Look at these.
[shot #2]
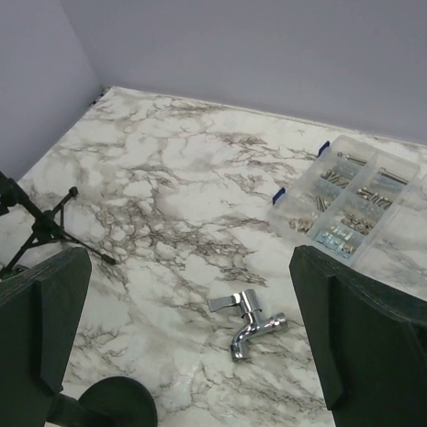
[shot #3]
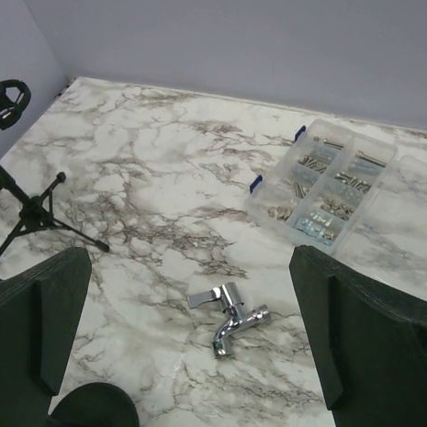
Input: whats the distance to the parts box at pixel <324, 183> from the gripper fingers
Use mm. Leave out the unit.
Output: 415
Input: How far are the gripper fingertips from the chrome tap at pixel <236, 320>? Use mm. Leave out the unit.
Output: 304
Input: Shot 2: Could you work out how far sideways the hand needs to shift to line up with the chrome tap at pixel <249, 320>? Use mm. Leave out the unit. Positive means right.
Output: +63
